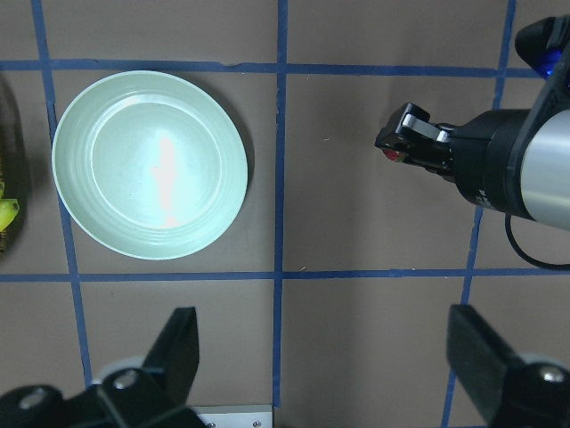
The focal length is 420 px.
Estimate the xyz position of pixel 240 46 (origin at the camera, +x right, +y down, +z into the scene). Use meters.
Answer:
(-0.053, -0.170, 0.427)

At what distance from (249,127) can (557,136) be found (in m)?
0.297

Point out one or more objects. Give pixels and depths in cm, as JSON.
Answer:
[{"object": "plate", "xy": [150, 165], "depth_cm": 44.7}]

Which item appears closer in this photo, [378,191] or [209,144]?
[209,144]

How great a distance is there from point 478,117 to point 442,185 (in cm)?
19.4

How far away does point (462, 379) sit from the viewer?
132mm

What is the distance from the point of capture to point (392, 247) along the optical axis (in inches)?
19.76

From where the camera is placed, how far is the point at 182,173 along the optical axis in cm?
45.2

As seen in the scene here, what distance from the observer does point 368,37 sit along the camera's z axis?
0.433 meters

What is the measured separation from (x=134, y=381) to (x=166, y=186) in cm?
37.5

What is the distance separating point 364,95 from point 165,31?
0.216 metres

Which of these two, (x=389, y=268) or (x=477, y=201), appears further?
(x=389, y=268)

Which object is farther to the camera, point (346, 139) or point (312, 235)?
point (312, 235)

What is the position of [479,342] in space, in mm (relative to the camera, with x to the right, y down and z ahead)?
(54, 37, 119)

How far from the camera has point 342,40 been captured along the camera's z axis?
0.432 metres

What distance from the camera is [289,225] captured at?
1.591ft

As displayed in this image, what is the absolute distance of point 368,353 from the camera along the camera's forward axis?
0.544 metres

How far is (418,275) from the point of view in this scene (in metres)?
0.515
